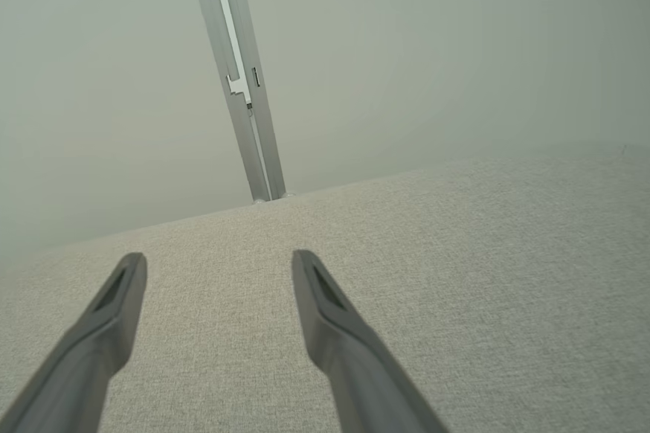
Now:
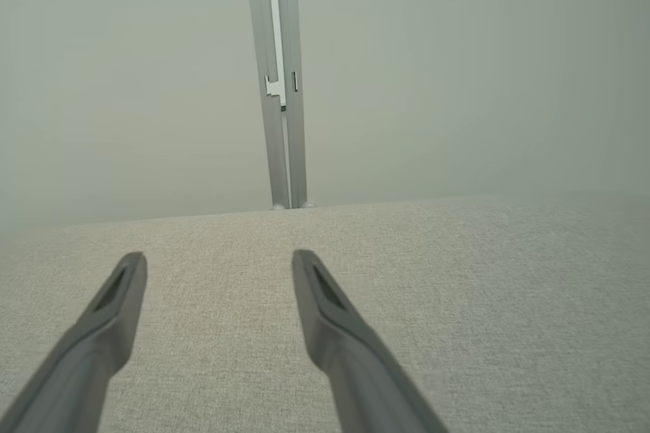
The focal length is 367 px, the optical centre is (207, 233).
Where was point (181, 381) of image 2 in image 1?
[166, 381]
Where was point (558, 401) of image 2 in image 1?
[522, 350]
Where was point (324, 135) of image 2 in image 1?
[293, 125]
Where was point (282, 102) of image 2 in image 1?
[247, 99]
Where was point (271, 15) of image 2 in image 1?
[224, 16]
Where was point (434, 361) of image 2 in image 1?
[403, 329]
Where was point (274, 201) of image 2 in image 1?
[254, 196]
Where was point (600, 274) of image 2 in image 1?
[559, 223]
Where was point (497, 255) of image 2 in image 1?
[460, 219]
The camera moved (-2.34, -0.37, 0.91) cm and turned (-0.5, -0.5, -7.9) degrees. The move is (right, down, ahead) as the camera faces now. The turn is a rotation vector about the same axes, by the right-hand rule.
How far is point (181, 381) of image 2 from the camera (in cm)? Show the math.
Same point in image 1: (166, 381)
Lens distortion: small
With the camera's turn undone = (166, 381) rotated by (0.5, 0.5, 7.9) degrees = (150, 370)
Disparity in x = 150 - 181 = -31 px
Pixels from centre = 150 - 207 = -57 px
Depth = (focal length * move right - pixels from centre * move ahead) / disparity = (367 * (-2.34) - (-57) * 0.91) / (-31) = (-858.78 - (-51.87)) / (-31) = -806.91 / (-31) = 26.0 cm
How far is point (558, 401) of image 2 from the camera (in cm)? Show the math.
Same point in image 1: (522, 350)
Lens distortion: too large to triangulate
Depth ≈ 19.9 cm
